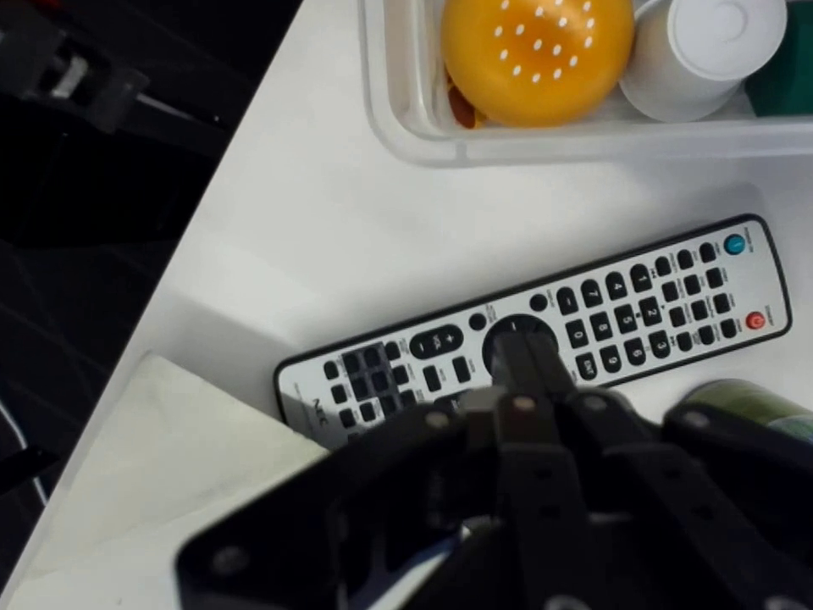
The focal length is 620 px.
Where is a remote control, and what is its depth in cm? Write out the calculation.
Pixel: (678, 302)
Edge pixels: (285, 420), (781, 269)
Span in pixels = sqrt((781 - 285)**2 + (420 - 269)**2) = 518 px
Actual span ~ 21.2 cm
Depth = focal length * actual span / span in pixels = 620 * 21.2 / 518 = 25.4 cm
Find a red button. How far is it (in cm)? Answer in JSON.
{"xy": [754, 320], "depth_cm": 25.5}
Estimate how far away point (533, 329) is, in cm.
25.7
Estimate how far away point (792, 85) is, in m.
0.233
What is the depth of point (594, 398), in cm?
13.0
